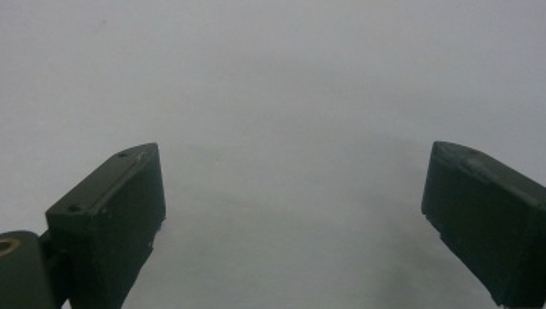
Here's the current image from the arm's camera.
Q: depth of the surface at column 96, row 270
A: Its depth is about 6.4 cm.
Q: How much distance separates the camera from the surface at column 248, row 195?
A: Roughly 12.0 cm.
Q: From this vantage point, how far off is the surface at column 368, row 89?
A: The camera is 14.3 cm from the surface at column 368, row 89.
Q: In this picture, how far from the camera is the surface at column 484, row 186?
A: 7.2 cm from the camera.
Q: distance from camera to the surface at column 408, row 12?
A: 16.3 cm or so.
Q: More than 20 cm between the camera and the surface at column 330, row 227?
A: No.
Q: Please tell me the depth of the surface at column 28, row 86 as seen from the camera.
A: The camera is 14.2 cm from the surface at column 28, row 86.
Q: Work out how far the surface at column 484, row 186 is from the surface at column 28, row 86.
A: roughly 17.2 cm
